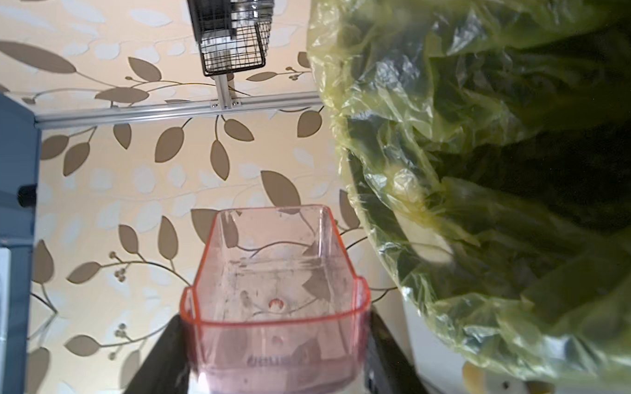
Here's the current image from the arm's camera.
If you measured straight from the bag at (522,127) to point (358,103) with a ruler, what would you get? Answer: 0.110 metres
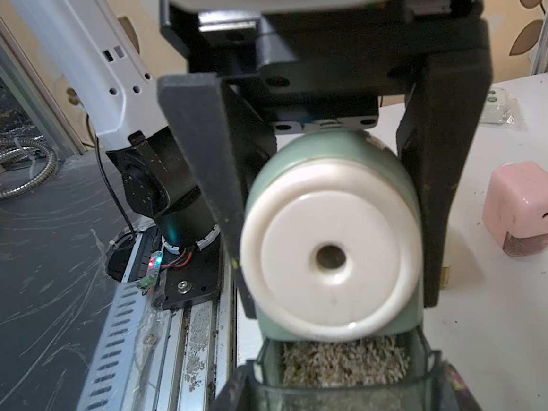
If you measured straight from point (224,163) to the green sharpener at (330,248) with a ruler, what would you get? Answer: 0.044 metres
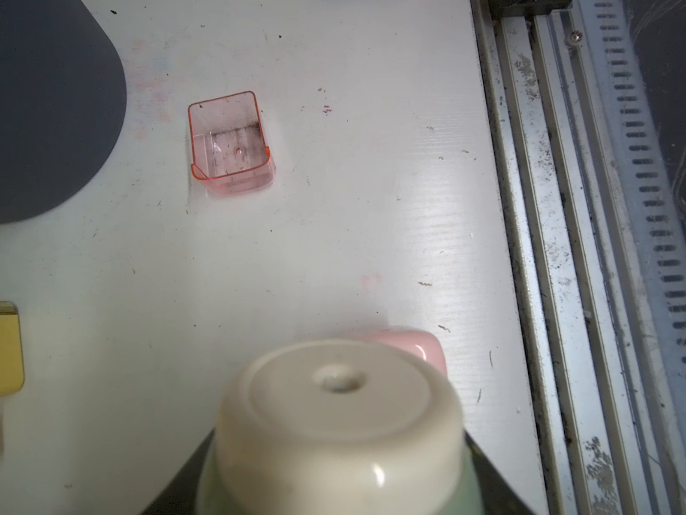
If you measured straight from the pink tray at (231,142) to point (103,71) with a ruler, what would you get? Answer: 0.103 metres
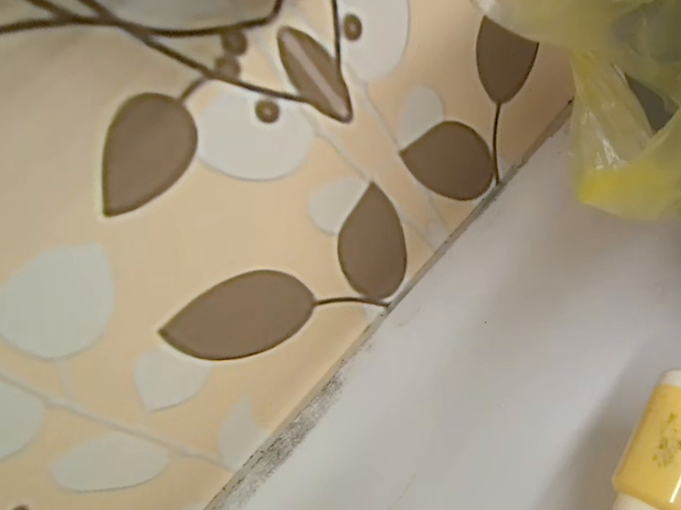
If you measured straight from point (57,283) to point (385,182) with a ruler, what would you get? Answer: 0.240 metres
